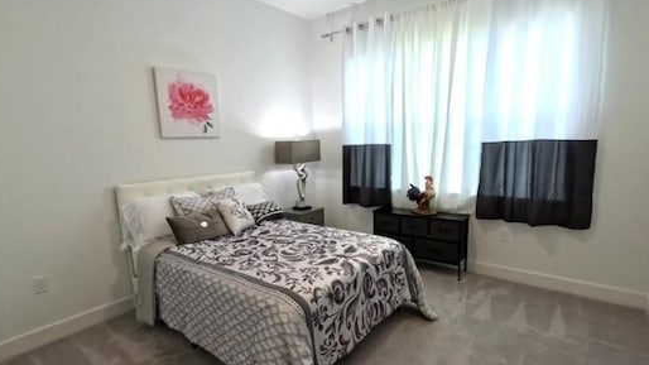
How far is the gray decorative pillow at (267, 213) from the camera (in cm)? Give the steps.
Opposite edges: (252, 216), (280, 207)
Physical span ≈ 27.6 cm
Apparent span = √((280 − 252)² + (216 − 207)²) = 29 px
Focal length ≈ 330 px
Distance = focal length × physical span / apparent span = 330 × 27.6 / 29 = 314.1 cm
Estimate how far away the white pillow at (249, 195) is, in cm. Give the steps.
Opposite edges: (236, 197), (265, 189)
Physical span ≈ 29.9 cm
Apparent span = √((265 − 236)² + (197 − 189)²) = 30 px
Distance = focal length × physical span / apparent span = 330 × 29.9 / 30 = 328.9 cm
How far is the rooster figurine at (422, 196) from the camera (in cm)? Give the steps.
Opposite edges: (427, 175), (427, 213)
Physical span ≈ 38.5 cm
Apparent span = 213 − 175 = 38 px
Distance = focal length × physical span / apparent span = 330 × 38.5 / 38 = 334.3 cm
